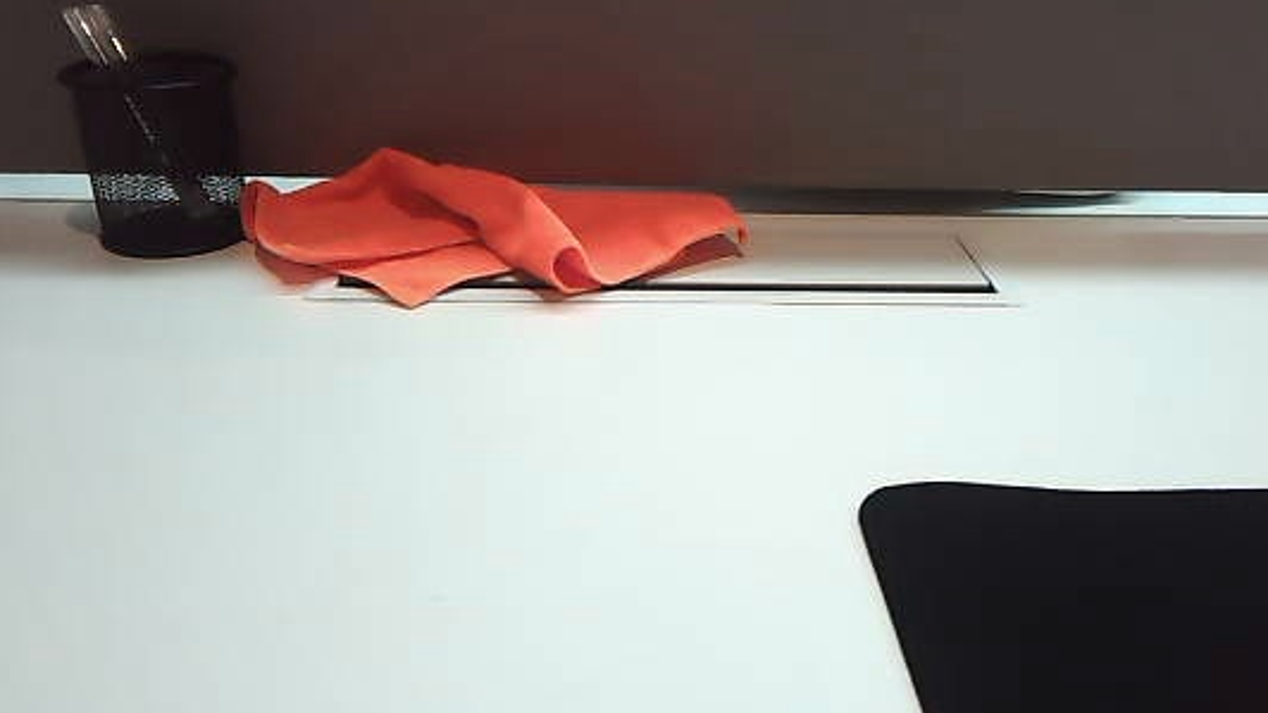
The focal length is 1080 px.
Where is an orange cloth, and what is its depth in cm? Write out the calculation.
Location: (489, 227)
Endpoints: (242, 205), (691, 269)
Size in the image = √((691 - 242)² + (269 - 205)²) = 454 px
Physical size ≈ 26.5 cm
Depth = focal length × physical size / size in the image = 1080 × 26.5 / 454 = 63.0 cm
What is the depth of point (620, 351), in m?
0.539
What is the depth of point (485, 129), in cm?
68.5
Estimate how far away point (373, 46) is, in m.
0.655
